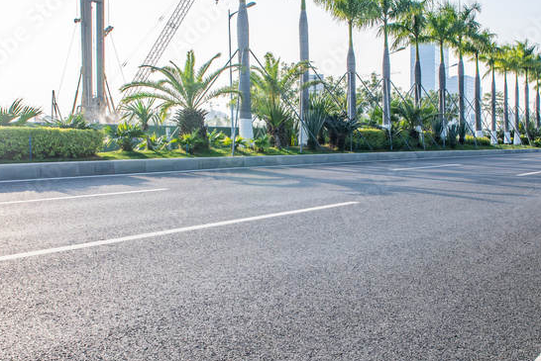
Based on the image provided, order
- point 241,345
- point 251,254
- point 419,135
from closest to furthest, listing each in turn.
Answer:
1. point 241,345
2. point 251,254
3. point 419,135

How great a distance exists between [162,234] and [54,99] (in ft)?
74.7

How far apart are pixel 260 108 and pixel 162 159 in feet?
33.3

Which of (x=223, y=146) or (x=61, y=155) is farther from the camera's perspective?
(x=223, y=146)

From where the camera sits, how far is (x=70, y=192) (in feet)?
31.4

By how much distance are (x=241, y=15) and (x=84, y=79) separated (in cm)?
793

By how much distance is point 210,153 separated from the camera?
20490mm

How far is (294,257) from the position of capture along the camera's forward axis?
4663 mm

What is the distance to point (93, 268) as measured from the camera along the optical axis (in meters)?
4.28

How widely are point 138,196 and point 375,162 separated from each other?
14328 mm

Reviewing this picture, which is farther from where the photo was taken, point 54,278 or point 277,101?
point 277,101

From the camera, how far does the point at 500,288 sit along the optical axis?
152 inches

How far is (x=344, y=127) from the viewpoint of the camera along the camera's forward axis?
2658 cm

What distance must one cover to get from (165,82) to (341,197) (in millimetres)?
15359

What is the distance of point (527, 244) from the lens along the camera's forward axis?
538 cm

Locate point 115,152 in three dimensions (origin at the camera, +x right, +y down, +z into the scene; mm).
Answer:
(-5250, -930, 18743)

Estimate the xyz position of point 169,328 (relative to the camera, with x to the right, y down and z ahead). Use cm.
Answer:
(-56, 83, 303)

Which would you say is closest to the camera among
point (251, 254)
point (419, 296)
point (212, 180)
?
point (419, 296)

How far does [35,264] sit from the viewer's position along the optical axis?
172 inches

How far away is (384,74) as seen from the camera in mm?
32398

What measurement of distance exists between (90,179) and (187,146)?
8.09 meters

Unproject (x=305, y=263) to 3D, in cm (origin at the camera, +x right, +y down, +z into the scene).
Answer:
(29, 69, 447)

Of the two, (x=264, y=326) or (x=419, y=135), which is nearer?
(x=264, y=326)
